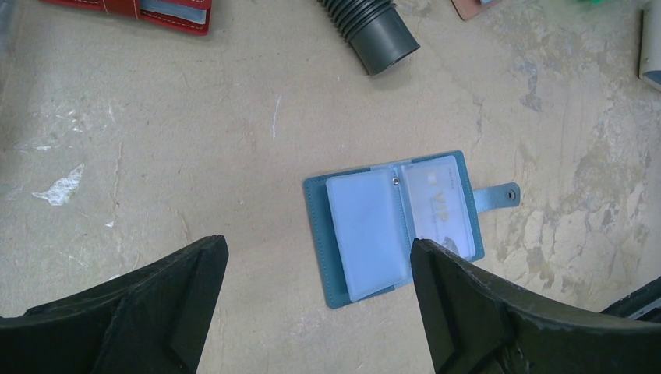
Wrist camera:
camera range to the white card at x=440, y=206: 30 centimetres
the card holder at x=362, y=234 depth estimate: 27 centimetres
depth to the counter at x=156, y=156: 23 centimetres
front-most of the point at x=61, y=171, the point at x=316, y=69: the point at x=61, y=171
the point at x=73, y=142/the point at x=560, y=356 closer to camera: the point at x=560, y=356
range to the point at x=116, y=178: 22 centimetres
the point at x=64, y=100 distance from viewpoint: 21 centimetres
